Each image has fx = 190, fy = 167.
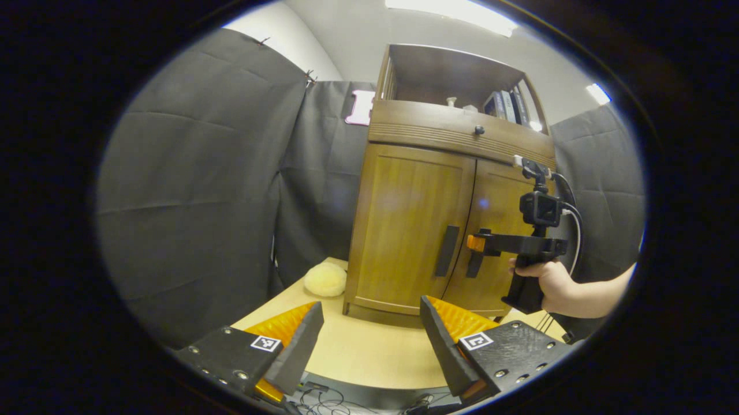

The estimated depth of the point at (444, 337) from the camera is 7.3 cm.
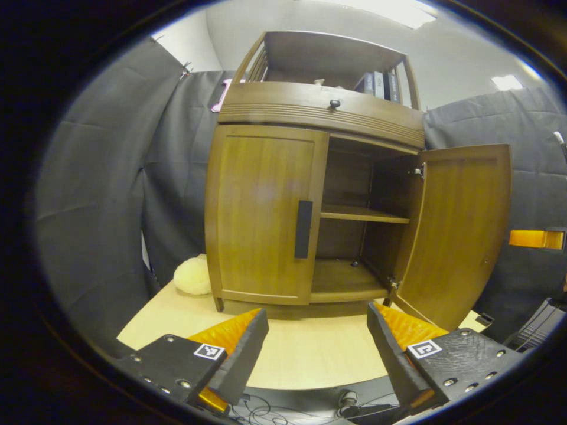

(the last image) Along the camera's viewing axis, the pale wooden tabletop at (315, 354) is 38.2 cm out.
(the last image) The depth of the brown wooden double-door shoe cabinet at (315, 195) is 45.0 cm.
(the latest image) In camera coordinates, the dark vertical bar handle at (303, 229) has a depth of 44.3 cm.
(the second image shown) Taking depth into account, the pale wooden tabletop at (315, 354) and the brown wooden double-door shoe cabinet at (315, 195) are 50.6 cm apart.
